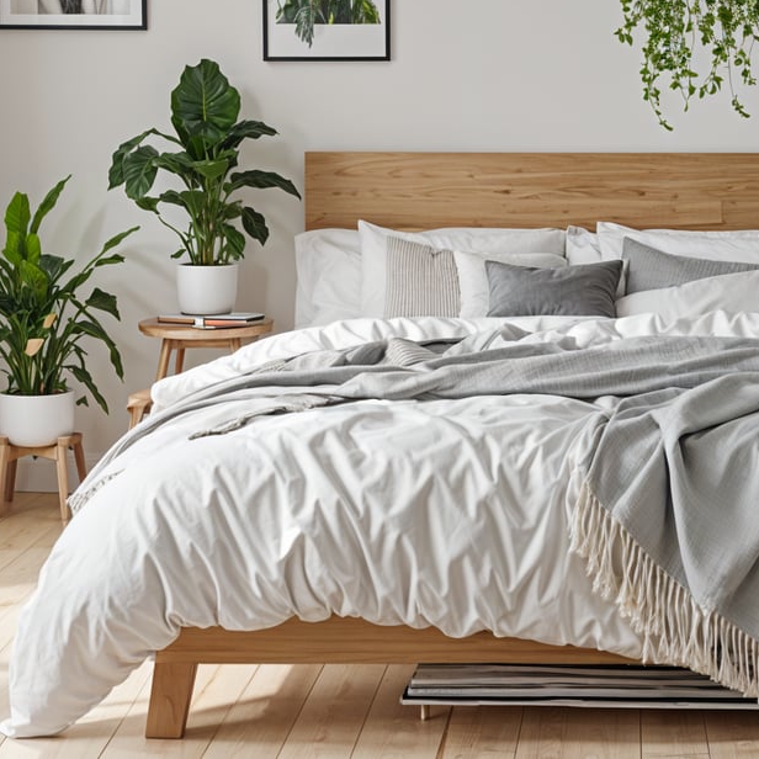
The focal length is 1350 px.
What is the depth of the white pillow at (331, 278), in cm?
471.5
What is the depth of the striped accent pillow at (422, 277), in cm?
439.5
